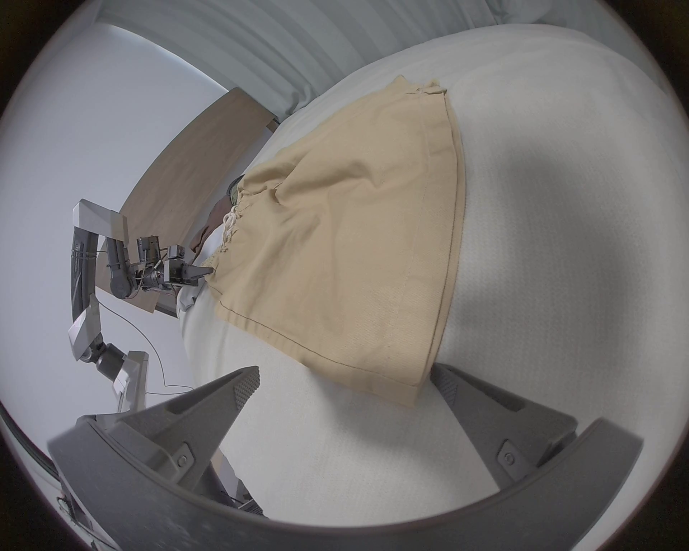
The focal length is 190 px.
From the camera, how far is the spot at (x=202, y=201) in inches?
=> 32.7 inches
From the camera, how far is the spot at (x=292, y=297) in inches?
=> 5.8 inches
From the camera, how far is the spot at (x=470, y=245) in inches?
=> 3.1 inches
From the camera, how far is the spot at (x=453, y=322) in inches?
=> 2.9 inches
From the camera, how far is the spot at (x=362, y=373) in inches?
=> 3.5 inches
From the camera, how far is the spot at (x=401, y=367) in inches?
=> 3.1 inches
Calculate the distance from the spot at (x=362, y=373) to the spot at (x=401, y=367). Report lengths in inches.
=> 0.8 inches
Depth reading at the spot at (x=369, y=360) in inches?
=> 3.5 inches
